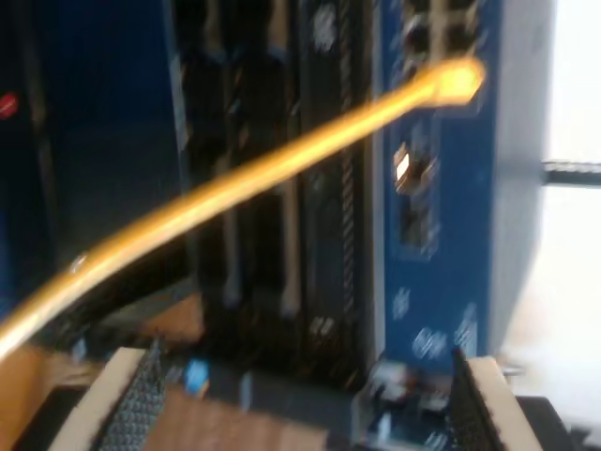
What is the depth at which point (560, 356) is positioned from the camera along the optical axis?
2.656ft

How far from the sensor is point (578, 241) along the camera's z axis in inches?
28.21

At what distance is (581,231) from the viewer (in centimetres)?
70.9

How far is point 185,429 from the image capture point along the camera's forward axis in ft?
3.456

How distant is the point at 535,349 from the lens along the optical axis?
0.822 metres

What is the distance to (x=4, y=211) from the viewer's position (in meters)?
0.332

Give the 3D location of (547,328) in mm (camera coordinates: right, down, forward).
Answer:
(332, 145, 800)

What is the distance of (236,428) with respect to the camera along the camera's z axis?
1.010 metres

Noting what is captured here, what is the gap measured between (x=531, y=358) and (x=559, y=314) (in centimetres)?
9.0

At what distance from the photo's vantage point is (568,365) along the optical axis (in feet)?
2.651

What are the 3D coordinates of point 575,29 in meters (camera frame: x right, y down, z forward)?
(0.266, -0.193, 0.573)

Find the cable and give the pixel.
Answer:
(281,165)
